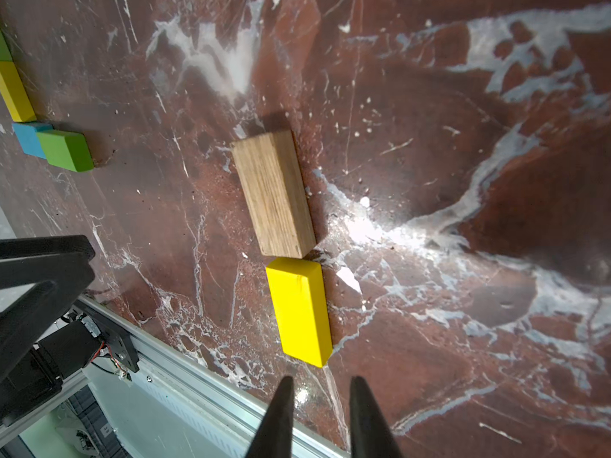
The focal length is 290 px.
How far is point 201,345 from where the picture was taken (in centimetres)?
29.5

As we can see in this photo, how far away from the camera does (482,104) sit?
0.094 m

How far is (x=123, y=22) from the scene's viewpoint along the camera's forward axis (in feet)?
0.589

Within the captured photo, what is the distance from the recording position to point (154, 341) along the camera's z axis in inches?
14.46

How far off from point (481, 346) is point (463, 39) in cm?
11.7

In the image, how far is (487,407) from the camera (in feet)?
0.450

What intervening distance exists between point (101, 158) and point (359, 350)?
0.261 metres

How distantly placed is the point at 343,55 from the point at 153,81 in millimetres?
133

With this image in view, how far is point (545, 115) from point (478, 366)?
4.10 inches

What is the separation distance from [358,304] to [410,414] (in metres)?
0.071

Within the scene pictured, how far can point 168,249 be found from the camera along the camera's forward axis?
257 mm

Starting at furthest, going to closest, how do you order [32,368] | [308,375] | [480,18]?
[32,368], [308,375], [480,18]

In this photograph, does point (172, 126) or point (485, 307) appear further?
point (172, 126)

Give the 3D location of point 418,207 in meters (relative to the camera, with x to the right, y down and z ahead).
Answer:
(0.048, -0.009, 0.119)

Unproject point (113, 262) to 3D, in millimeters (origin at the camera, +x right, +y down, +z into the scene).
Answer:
(-220, 36, 346)

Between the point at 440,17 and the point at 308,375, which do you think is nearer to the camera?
the point at 440,17

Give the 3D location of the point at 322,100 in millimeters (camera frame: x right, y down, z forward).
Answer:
(8, -53, 126)

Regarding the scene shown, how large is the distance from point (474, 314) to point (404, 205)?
0.179 feet

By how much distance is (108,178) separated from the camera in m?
0.270

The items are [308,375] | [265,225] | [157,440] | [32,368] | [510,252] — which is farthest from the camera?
[157,440]

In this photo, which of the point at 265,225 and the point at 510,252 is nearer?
the point at 510,252

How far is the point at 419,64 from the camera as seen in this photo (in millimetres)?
100

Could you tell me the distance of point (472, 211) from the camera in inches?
4.26
